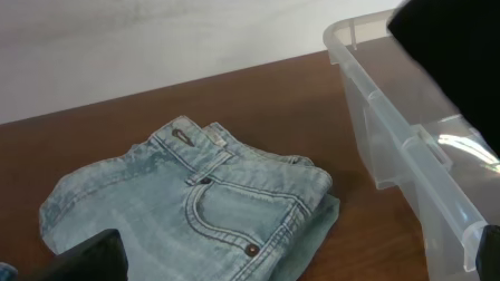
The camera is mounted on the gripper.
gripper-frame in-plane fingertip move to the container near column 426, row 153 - 6.3 cm to the right and 2.5 cm down
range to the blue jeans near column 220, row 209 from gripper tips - 22.0 cm
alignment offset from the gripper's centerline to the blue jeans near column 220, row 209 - 7.0 cm to the left and 12.7 cm down
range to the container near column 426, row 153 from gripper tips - 11.2 cm
